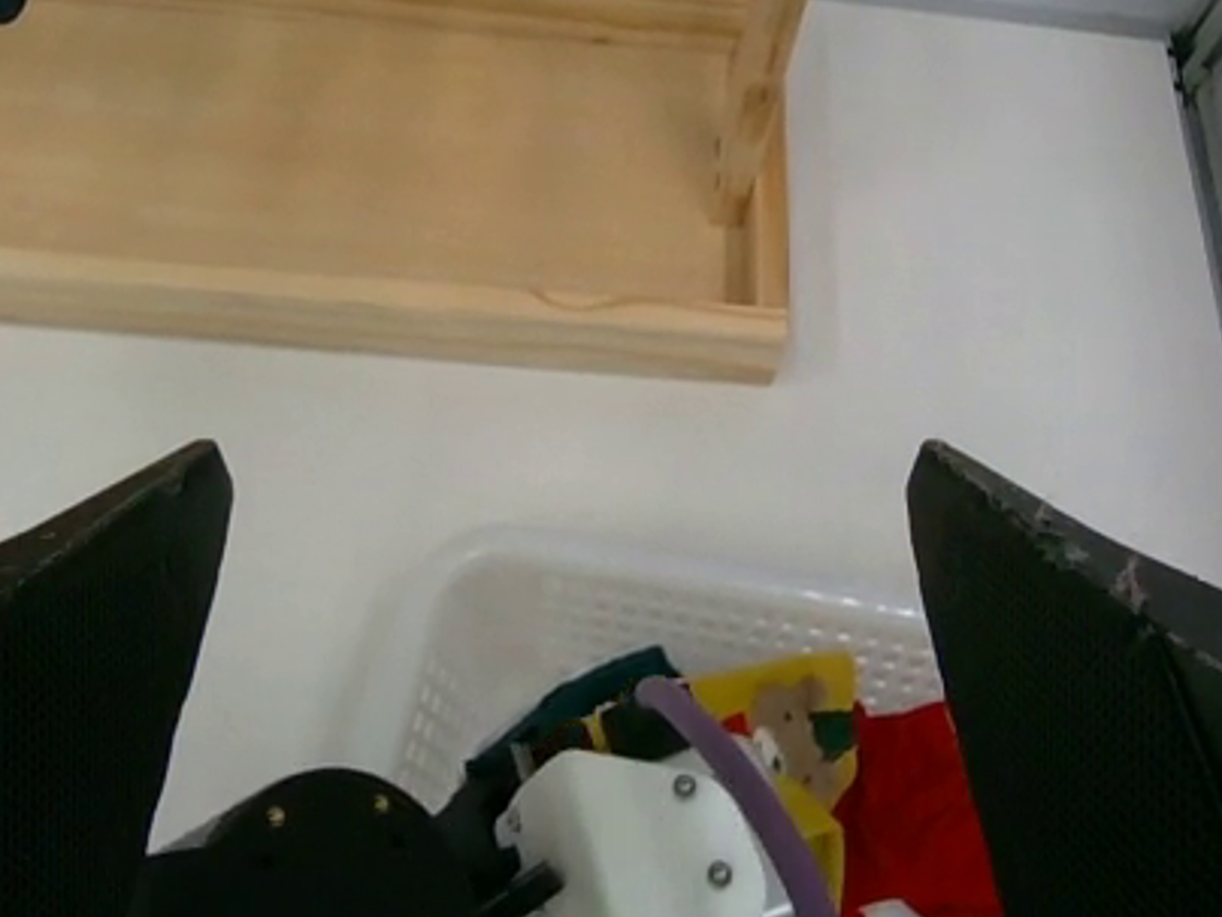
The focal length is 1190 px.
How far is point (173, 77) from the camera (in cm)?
68.8
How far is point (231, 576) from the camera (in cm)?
54.2
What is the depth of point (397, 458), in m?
0.577
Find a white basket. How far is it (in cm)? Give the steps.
Pixel: (515, 609)
Endpoints: (360, 691), (851, 587)
Span in pixels = sqrt((851 - 360)^2 + (691 - 587)^2) = 502 px
Physical span: about 18.5 cm
Depth = focal length * physical span / span in pixels = 1190 * 18.5 / 502 = 43.9 cm
